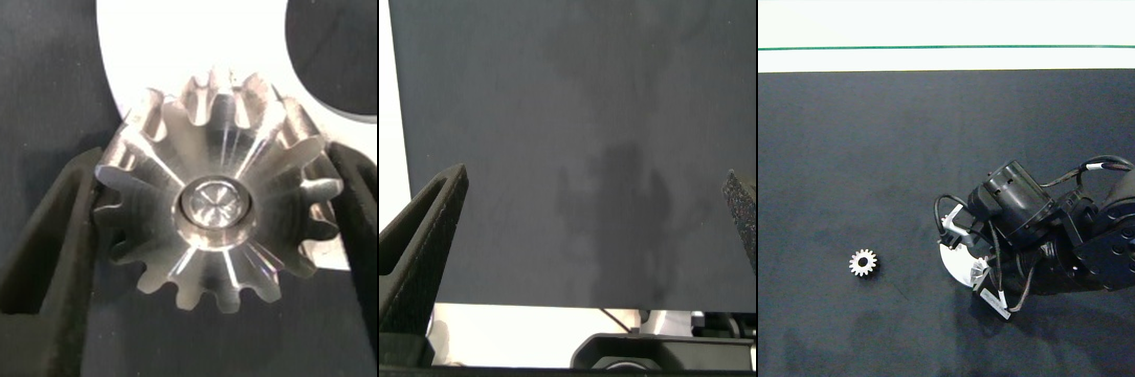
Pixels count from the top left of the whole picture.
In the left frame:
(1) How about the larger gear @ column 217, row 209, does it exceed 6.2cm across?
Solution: Nope
